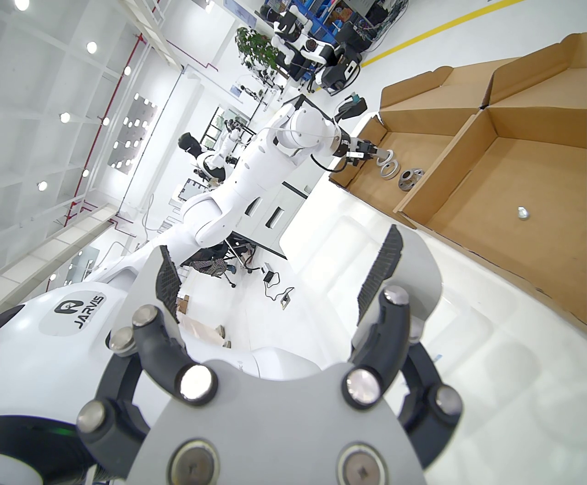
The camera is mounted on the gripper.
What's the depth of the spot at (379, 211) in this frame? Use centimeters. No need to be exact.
52 centimeters or so.
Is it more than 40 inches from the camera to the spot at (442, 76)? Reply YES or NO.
NO
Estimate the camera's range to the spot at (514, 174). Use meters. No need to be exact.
Maybe 0.30 meters.
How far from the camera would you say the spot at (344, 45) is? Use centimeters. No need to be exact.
It's about 277 centimeters away.
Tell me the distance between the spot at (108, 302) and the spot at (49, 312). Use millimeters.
That's roughly 71 millimeters.
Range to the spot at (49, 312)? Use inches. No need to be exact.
Roughly 11 inches.
